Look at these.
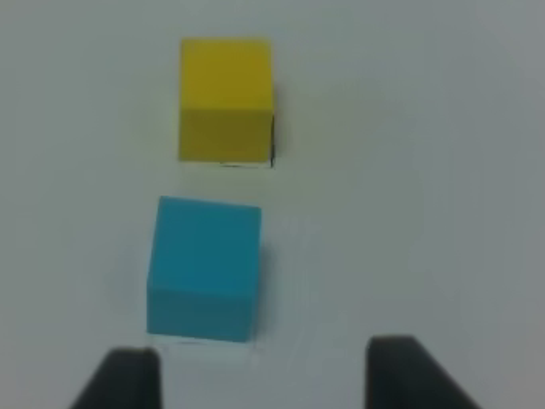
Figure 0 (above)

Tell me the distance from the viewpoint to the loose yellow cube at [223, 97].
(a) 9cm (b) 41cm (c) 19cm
b
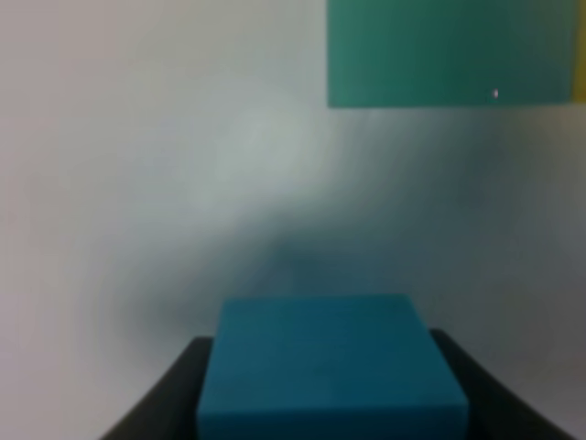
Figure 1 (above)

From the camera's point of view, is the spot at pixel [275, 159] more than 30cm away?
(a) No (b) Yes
a
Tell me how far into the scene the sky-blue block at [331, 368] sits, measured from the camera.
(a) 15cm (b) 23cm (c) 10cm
c
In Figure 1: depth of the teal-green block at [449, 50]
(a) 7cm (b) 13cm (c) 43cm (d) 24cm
b
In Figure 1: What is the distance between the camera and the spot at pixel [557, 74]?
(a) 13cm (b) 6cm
a
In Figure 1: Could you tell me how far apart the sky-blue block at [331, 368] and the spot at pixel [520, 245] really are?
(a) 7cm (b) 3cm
a
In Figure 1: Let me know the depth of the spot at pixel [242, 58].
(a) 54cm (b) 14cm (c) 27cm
b
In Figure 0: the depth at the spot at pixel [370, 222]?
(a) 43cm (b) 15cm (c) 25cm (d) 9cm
a
